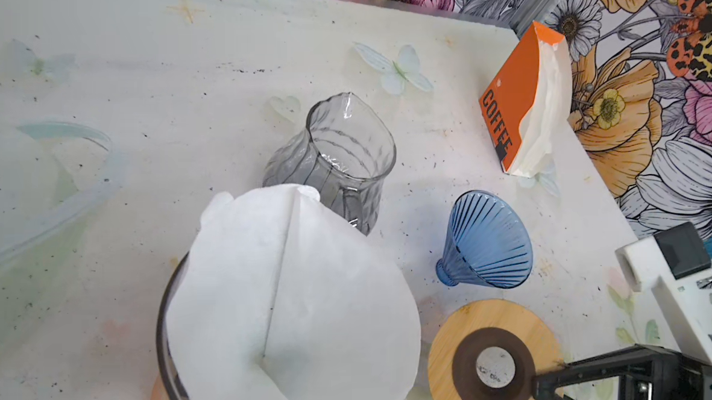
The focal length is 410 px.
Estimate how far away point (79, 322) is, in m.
0.27
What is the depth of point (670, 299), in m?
0.27
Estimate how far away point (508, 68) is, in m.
0.55
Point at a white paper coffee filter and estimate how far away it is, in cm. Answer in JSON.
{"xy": [293, 323], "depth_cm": 22.0}
